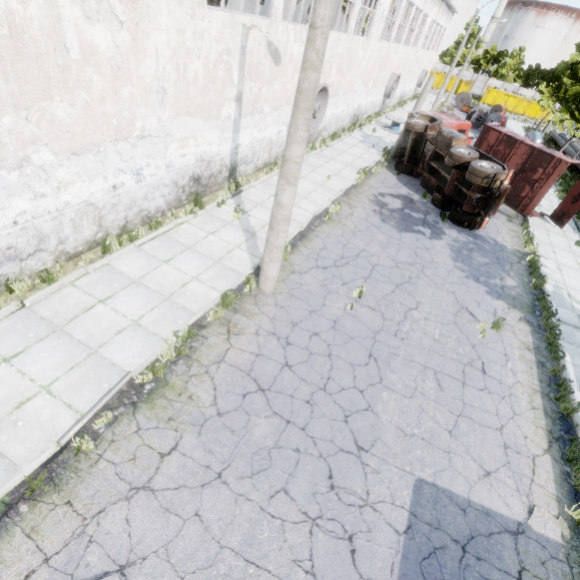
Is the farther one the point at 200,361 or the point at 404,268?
the point at 404,268

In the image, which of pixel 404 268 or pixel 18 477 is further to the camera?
pixel 404 268

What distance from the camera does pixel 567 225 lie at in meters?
18.2

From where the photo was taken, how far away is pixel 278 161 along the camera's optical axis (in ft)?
50.3

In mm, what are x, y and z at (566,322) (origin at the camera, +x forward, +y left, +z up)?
(10631, -9333, -1111)

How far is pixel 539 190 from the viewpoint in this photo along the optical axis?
16.9 meters

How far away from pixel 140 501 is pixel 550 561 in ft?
22.3

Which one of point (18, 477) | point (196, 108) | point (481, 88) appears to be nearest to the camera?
point (18, 477)

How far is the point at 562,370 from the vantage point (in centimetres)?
841

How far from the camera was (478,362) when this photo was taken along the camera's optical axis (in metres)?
8.39

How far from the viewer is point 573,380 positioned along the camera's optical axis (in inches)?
315

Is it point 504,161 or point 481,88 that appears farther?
point 481,88

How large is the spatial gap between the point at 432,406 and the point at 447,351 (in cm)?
198

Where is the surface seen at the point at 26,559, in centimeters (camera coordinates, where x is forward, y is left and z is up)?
(414, 339, -347)

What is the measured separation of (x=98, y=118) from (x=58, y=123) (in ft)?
2.98

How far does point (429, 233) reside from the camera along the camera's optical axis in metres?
13.7

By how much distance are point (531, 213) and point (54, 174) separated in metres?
21.9

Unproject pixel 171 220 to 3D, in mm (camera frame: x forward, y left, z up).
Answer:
(10460, 3856, 2272)

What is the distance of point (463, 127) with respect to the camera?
17574 mm

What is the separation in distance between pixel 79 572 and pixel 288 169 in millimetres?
7117

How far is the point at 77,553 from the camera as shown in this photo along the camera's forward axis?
4.27m

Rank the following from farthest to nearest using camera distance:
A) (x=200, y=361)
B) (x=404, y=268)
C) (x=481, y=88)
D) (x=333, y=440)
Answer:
(x=481, y=88) > (x=404, y=268) > (x=200, y=361) > (x=333, y=440)

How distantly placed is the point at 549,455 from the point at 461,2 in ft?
362
